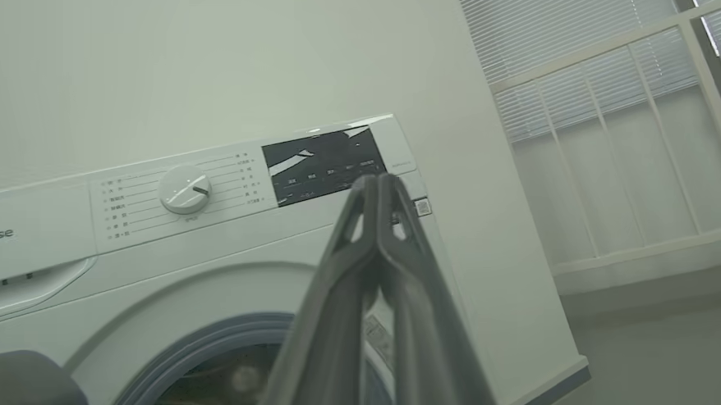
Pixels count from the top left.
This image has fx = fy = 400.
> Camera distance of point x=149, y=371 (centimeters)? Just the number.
47.1
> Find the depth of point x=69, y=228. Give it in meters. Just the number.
0.457
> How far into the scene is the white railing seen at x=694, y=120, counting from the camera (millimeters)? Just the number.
1491
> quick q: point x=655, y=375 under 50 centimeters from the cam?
no
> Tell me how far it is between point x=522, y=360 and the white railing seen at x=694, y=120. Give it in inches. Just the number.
48.0
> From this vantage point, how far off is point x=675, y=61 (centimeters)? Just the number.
146.3
